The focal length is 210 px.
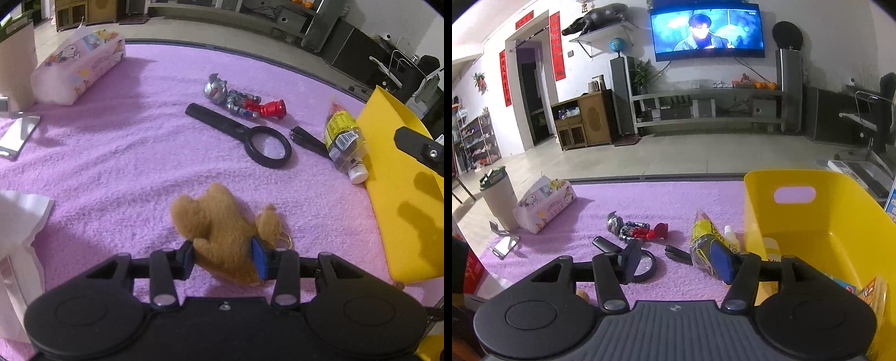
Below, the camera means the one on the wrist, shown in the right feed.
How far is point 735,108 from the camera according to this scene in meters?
2.159

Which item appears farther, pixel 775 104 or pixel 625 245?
pixel 775 104

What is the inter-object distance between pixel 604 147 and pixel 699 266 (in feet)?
7.438

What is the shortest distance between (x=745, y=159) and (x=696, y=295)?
1.487 meters

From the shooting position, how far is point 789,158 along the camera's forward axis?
1531 mm

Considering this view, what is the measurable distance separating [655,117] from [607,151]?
2.260ft

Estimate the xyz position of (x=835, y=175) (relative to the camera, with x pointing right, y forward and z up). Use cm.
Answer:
(26.2, 26.8, 3.2)

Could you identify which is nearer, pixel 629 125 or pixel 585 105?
pixel 585 105

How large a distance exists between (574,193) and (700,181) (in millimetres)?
347

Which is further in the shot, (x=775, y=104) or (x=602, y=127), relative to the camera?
(x=602, y=127)

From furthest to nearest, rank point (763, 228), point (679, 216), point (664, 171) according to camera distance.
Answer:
point (664, 171), point (679, 216), point (763, 228)

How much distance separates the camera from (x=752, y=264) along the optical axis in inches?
3.25

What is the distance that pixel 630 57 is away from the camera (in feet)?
6.425

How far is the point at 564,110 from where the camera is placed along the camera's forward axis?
2138mm

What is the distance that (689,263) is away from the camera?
304mm

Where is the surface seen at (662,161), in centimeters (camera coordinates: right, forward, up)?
(-12.2, 170.2, 27.8)

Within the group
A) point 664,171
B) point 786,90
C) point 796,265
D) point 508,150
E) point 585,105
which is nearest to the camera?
point 796,265

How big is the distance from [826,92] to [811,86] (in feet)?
0.649

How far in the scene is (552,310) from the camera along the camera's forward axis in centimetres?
4.6

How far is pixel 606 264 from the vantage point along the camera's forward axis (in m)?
0.083

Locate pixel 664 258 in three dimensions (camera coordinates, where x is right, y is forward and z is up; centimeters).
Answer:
(-2.1, 31.7, -10.0)

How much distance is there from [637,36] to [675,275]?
8.367 feet

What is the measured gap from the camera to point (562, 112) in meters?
2.155
